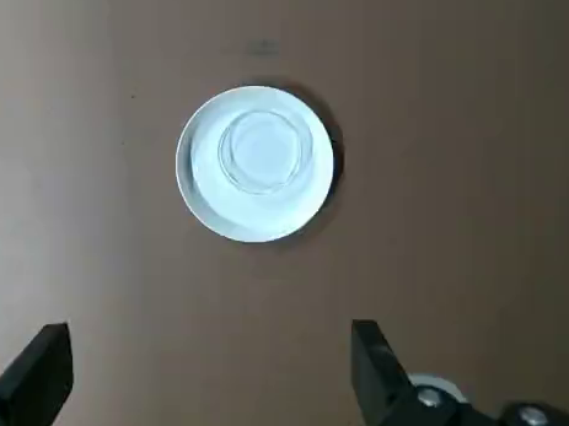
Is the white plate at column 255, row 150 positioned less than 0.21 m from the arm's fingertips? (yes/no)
no
